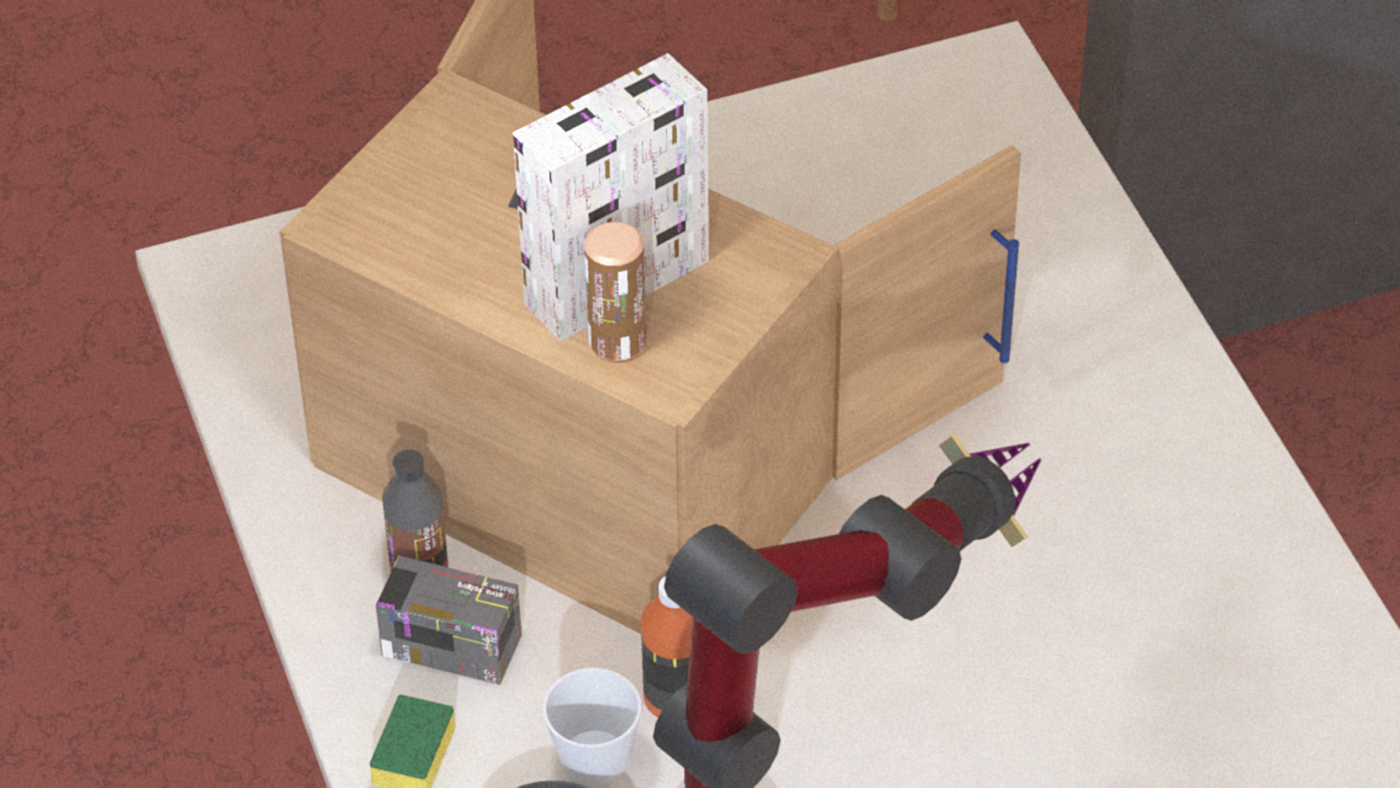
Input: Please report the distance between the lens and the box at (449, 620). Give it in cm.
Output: roughly 344 centimetres
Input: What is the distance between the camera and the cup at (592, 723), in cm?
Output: roughly 344 centimetres
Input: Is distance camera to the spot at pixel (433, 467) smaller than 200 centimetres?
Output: no
